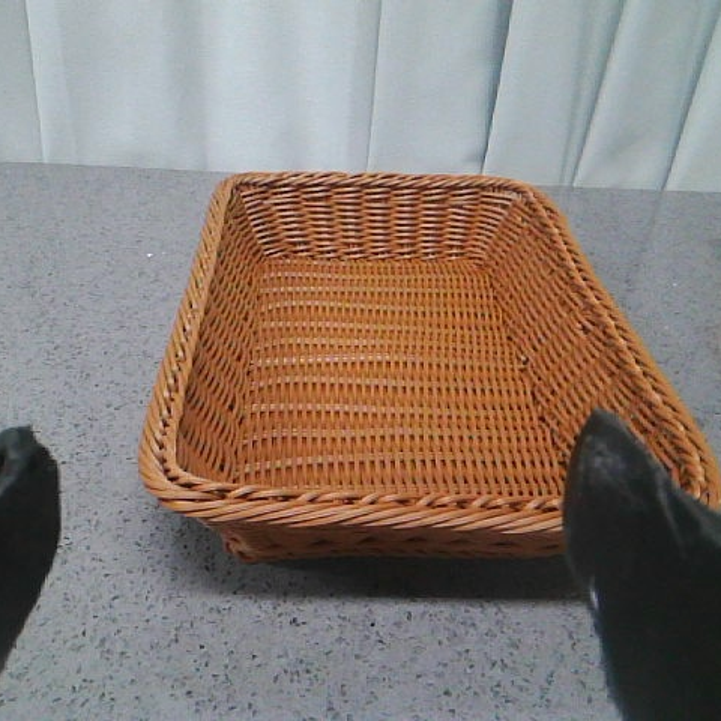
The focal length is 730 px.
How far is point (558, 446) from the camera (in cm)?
39.6
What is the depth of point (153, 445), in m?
0.299
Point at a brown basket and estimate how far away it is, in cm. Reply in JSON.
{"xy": [395, 352], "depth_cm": 46.5}
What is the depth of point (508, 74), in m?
0.676
